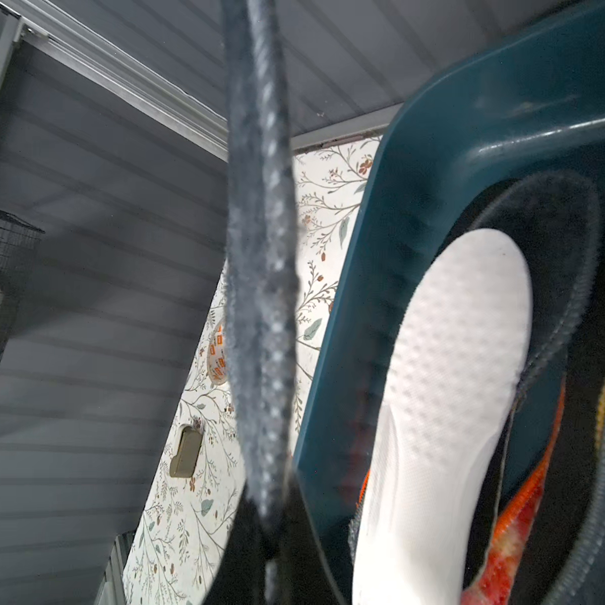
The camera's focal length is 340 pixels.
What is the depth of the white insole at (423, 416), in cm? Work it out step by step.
Real size ~ 6.4 cm
Edges: (381, 405), (497, 437)
Apparent size = sqrt((497 - 381)**2 + (437 - 405)**2) = 120 px
Depth = focal length * real size / apparent size = 340 * 6.4 / 120 = 18.1 cm
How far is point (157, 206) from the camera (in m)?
0.584
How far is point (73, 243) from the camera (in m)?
0.531
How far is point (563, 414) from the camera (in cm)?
15.9
